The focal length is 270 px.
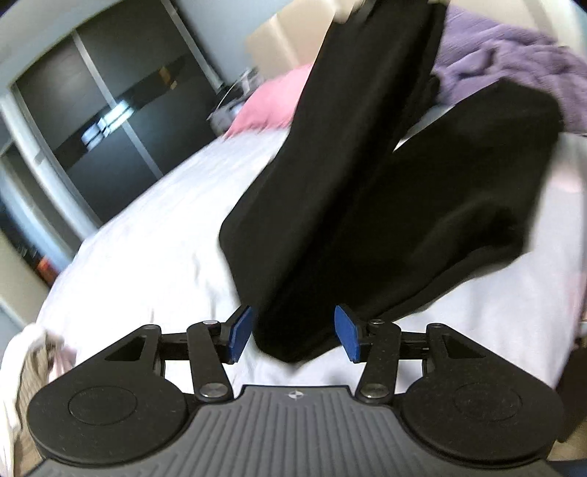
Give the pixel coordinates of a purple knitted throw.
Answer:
(514, 62)

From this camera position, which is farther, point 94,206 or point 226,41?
point 94,206

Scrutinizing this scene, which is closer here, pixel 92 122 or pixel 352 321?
pixel 352 321

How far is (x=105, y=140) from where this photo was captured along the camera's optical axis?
188.5cm

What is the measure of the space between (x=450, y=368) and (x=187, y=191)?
95.6 cm

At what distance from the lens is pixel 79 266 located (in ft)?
2.755

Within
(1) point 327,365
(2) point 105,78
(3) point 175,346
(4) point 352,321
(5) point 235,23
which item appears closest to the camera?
(3) point 175,346

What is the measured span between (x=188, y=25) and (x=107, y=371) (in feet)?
7.842

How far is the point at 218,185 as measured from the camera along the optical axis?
0.788 meters

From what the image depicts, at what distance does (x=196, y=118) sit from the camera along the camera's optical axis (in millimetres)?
2293

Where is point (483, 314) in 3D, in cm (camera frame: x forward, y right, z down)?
(18.7, 16.2, 6.4)

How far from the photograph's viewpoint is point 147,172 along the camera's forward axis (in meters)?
2.183

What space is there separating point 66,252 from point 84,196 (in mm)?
546

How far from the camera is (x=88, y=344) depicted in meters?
0.377

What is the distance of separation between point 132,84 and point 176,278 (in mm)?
2412

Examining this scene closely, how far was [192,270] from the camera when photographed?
438mm

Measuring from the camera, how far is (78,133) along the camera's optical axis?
5.643ft

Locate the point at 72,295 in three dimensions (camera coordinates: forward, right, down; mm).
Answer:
(626, -680, 170)

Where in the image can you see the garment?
(323, 205)
